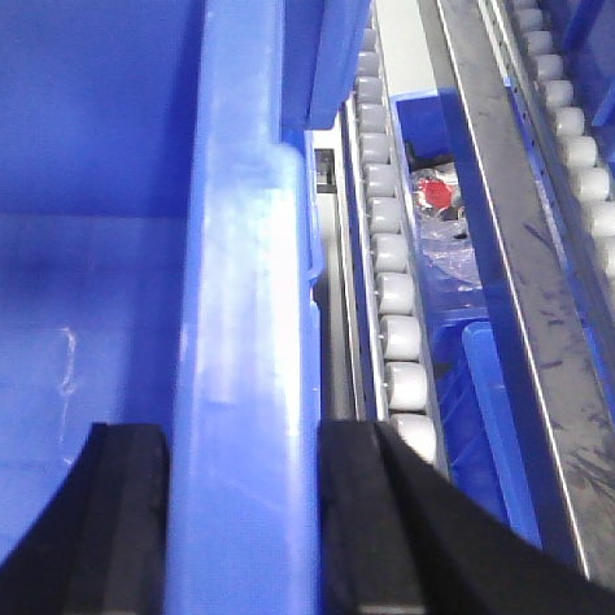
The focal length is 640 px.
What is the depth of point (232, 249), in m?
0.117
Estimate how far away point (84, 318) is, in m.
0.295
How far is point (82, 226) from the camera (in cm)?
31.9
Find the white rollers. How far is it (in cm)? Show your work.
Position in the image: (392, 299)
Edge pixels: (370, 250), (408, 244)
Apparent size = √((408 − 370)² + (250 − 244)²) = 38 px
Actual size ≈ 2.8 cm
Depth = focal length × actual size / apparent size = 640 × 2.8 / 38 = 47.2 cm
